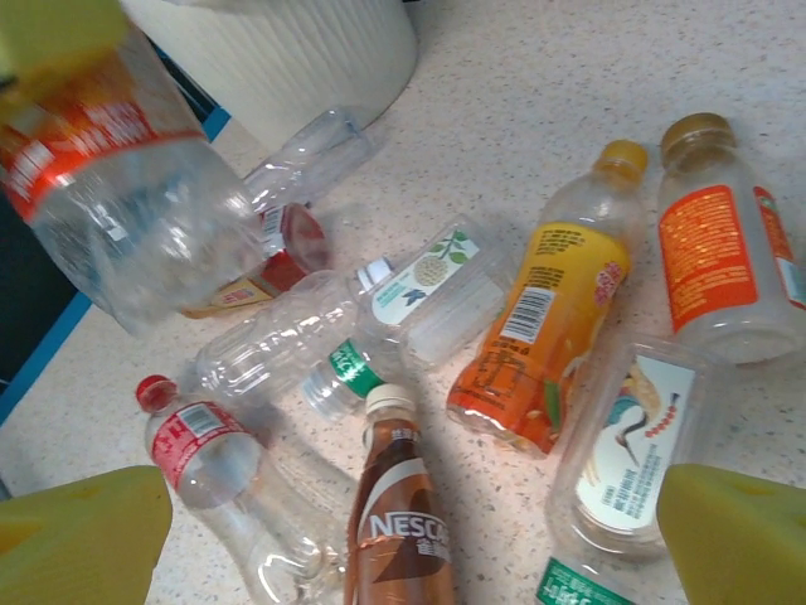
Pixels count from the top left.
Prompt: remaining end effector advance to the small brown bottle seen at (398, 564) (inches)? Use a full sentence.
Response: Along where the gripper points, the separation between its tips and the small brown bottle seen at (398, 564) is 3.5 in.

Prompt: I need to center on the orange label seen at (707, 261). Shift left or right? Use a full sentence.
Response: To reach the orange label seen at (707, 261), the hand has to go right.

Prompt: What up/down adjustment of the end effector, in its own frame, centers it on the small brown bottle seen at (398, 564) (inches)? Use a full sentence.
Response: For the arm to point straight at the small brown bottle seen at (398, 564), its up/down shift in the gripper frame is 5.7 in down.

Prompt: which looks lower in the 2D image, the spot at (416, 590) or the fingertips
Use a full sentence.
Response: In the 2D image, the spot at (416, 590) appears lower than the fingertips.

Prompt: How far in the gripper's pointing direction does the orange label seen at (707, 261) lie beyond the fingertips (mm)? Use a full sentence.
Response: For the fingertips to be even with the orange label seen at (707, 261), the arm must advance 156 mm.

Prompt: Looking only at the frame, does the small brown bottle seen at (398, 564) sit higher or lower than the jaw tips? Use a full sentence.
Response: The small brown bottle seen at (398, 564) is lower in the frame.

